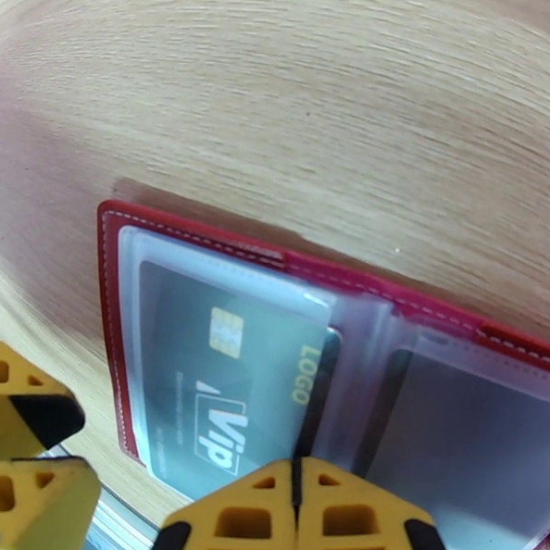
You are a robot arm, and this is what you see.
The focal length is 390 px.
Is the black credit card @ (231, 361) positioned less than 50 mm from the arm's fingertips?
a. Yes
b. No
a
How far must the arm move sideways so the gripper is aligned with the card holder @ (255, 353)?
Left by 1.2 cm.
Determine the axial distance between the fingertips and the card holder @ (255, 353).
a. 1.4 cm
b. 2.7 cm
a
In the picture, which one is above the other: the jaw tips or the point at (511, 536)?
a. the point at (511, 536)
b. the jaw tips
b
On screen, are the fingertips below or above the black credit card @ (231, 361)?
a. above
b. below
b
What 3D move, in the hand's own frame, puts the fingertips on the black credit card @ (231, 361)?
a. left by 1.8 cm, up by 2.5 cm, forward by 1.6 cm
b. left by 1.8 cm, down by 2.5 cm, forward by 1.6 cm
a
